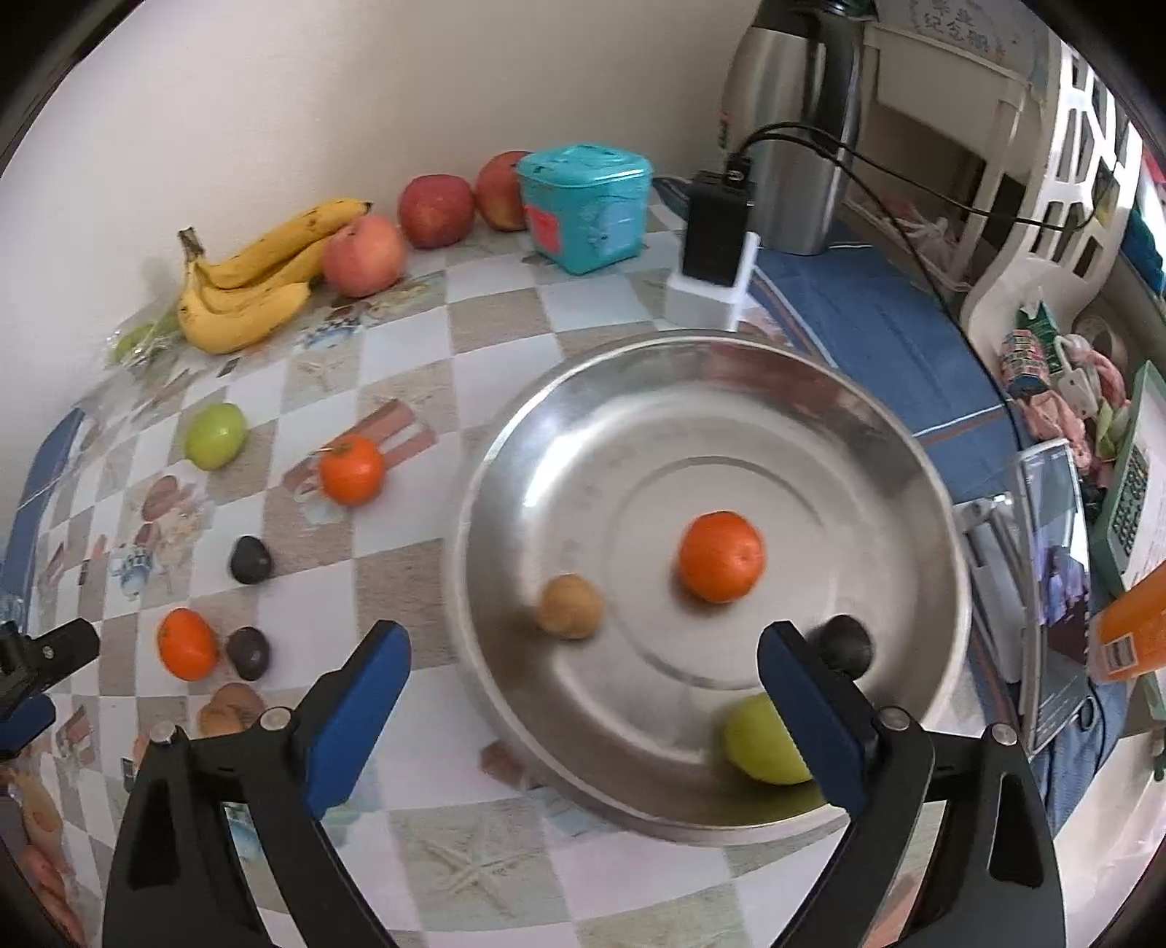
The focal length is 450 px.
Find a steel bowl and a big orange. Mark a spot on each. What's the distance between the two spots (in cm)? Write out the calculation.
Steel bowl: pixel (641, 436), depth ≈ 22.6 cm
Big orange: pixel (722, 551), depth ≈ 16.5 cm
Difference in the image plane ≈ 5.7 cm
Depth difference = 22.6 − 16.5 = 6.1 cm
Distance = √(difference in the image plane² + depth difference²) = √(5.7² + 6.1²) = 8.3 cm
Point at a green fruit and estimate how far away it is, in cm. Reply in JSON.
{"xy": [755, 735], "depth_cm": 13.1}
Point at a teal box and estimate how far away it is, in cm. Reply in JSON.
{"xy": [584, 195], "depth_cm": 24.6}
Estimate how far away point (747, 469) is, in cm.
21.8
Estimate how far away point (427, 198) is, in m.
0.305
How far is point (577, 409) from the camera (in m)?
0.217
